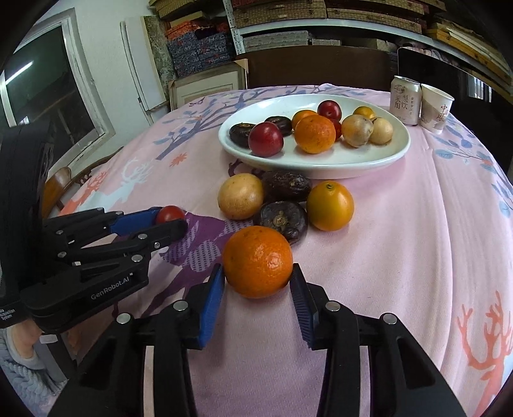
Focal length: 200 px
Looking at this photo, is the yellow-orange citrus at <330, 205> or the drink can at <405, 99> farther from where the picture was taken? the drink can
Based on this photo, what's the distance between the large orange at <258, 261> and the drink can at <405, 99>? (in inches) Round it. 15 inches
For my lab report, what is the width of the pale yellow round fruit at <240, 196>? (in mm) 42 millimeters
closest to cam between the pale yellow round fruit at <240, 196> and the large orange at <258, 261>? the large orange
